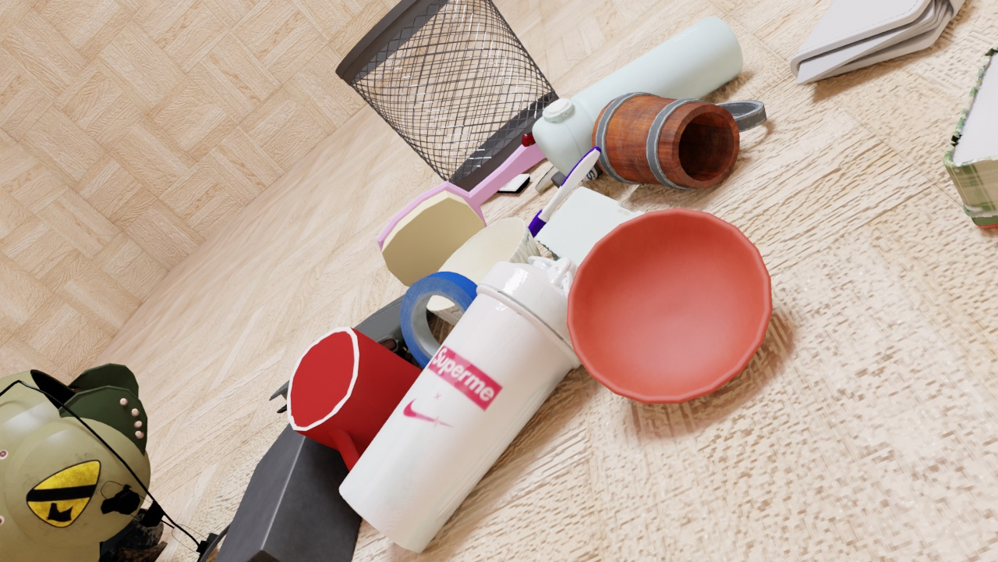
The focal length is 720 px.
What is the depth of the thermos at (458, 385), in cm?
50.3
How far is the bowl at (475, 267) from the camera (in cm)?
64.6
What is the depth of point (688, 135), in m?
0.574
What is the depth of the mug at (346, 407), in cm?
57.1
